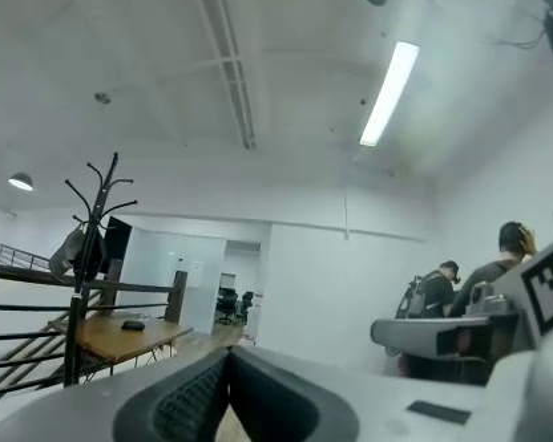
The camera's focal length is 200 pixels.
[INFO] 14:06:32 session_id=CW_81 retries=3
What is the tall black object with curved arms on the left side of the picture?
It is a coat rack.

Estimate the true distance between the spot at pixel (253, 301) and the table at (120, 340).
approx 3.27 meters

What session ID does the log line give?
CW_81

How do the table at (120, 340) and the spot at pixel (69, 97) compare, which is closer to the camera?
The table at (120, 340) sits closer.

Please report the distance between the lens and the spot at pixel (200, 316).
It's 4.20 meters away.

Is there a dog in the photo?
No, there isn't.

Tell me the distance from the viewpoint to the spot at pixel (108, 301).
Around 2.47 meters.

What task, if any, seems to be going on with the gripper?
No clear task; the gripper looks empty.

